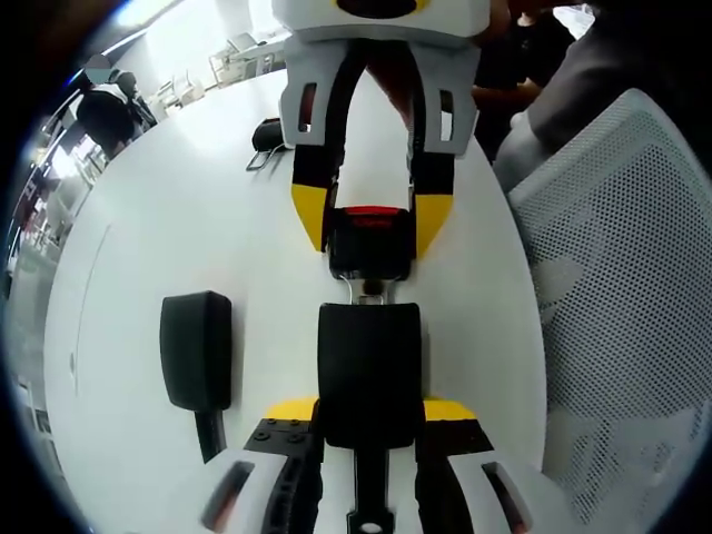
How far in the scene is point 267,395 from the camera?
120mm

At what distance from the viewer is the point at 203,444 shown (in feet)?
0.324

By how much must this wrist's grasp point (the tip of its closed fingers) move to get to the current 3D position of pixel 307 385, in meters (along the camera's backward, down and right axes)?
(-0.007, 0.000, -0.037)

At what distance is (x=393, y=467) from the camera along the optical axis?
10.5cm

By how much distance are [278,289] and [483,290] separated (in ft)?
0.437

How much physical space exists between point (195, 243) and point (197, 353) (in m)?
0.106

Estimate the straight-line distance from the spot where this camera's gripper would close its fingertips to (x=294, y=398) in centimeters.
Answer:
4.6

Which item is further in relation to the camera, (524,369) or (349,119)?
(349,119)

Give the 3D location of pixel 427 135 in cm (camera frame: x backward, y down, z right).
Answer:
(-9.6, -7.2, 3.0)

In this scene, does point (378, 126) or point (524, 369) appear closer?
point (524, 369)

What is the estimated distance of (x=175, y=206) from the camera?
17.9 centimetres

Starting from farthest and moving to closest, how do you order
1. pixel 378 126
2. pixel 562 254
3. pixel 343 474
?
pixel 378 126 > pixel 562 254 > pixel 343 474

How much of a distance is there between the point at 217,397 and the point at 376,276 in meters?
0.121

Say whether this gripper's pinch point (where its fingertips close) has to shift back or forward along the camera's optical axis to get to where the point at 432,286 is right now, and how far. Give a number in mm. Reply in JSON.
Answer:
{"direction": "forward", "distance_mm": 28}

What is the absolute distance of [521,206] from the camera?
0.168m

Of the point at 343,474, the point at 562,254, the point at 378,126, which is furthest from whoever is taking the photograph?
the point at 378,126

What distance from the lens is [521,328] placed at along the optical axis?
13.2 centimetres

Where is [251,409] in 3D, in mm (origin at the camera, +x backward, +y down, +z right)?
(-117, 77, -70)

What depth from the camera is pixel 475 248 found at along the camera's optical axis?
6.02 inches

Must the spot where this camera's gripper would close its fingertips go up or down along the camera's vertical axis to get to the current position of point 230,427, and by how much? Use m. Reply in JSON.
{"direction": "down", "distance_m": 0.033}

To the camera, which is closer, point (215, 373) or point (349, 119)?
point (215, 373)

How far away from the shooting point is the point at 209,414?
106 millimetres

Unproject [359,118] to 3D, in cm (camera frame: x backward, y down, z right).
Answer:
(-21.5, -18.3, -0.7)

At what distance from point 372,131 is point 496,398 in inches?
9.90

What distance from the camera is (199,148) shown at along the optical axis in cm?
21.7

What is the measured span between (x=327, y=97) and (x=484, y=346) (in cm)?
16.7

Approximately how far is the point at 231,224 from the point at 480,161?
231mm
